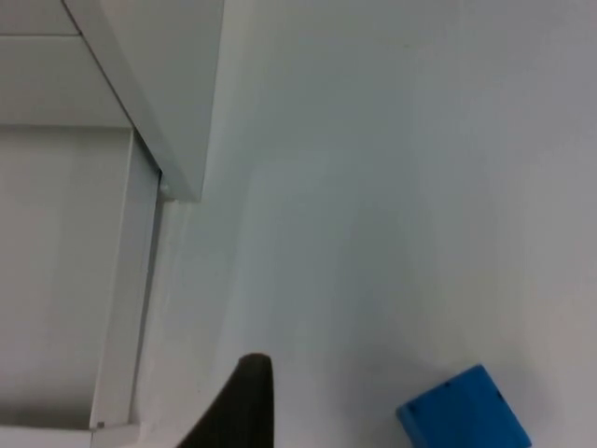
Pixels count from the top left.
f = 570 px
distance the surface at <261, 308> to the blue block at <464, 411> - 14.5 cm
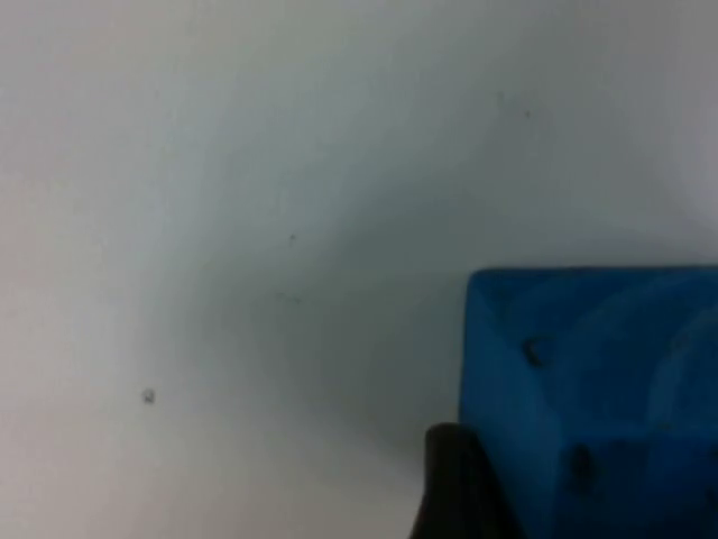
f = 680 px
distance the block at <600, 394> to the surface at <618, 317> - 2.3 cm
